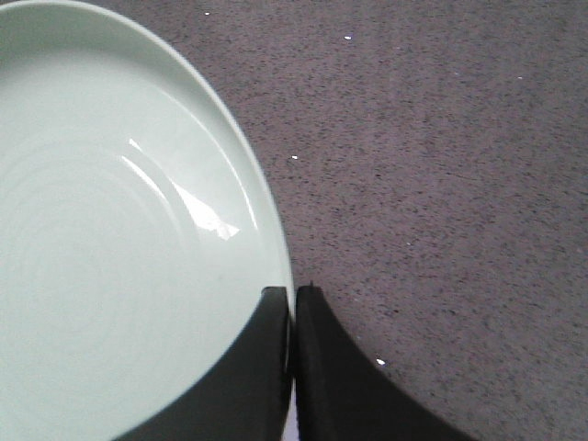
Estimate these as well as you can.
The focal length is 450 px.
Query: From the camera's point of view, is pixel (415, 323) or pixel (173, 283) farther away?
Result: Pixel (415, 323)
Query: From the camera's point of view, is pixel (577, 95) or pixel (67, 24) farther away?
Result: Pixel (577, 95)
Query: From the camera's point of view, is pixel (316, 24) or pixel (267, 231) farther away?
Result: Pixel (316, 24)
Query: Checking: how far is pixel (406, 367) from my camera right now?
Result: 13 in
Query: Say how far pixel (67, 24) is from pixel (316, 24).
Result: 17 in
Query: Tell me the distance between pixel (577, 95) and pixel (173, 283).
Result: 17 in
